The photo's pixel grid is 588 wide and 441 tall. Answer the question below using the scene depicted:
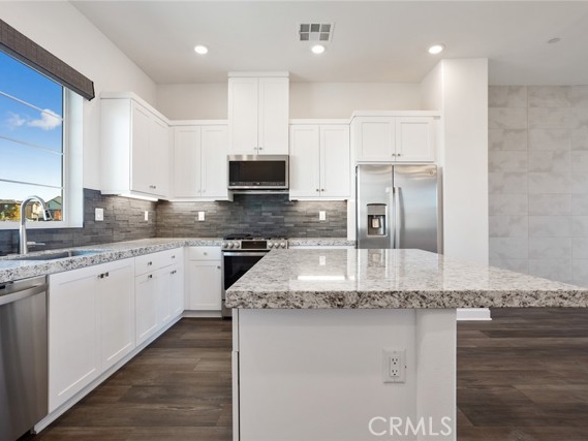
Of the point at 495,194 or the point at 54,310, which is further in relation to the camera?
the point at 495,194

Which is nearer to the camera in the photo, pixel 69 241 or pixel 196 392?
pixel 196 392

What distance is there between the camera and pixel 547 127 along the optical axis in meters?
4.22

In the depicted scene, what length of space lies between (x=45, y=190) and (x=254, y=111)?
2215mm

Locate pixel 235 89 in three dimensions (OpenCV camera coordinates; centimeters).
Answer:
(-70, -156, 382)

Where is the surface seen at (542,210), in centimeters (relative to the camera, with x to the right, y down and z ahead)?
(332, -14, 423)

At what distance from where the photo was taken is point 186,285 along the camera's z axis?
11.9ft

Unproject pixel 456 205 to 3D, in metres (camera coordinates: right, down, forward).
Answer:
(1.78, -0.17, 3.49)

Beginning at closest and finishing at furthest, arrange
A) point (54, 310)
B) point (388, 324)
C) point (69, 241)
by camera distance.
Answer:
point (388, 324) → point (54, 310) → point (69, 241)

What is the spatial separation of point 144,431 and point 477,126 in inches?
155

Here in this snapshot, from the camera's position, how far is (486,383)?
2148 millimetres

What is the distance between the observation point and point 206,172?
3.93 meters

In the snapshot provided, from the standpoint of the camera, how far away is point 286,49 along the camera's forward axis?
3.30m

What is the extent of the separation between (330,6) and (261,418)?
292 centimetres

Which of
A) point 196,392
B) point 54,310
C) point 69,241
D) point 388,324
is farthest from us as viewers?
point 69,241

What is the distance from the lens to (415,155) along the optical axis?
3.59 meters

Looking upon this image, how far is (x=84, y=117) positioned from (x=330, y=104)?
8.91 feet

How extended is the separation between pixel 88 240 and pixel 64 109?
1115 mm

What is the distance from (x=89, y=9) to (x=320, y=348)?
326 cm

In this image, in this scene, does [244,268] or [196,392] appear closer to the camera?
[196,392]

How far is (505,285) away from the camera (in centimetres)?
92

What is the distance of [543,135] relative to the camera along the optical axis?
4.22m

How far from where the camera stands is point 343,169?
12.6ft
